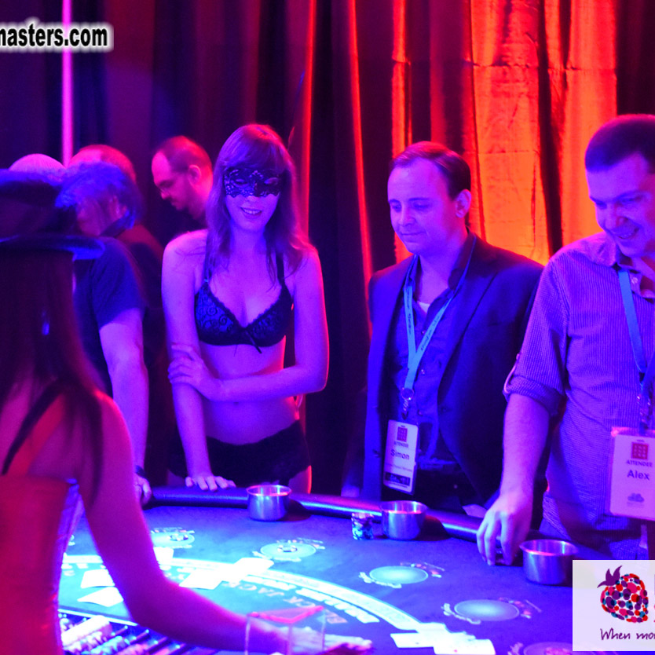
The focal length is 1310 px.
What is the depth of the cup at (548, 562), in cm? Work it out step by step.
Edges: (520, 548), (576, 548)
Real span ~ 10.1 cm
Span in the image = 576 - 520 = 56 px
Distance = focal length * real span / span in the image = 1310 * 10.1 / 56 = 236.3 cm
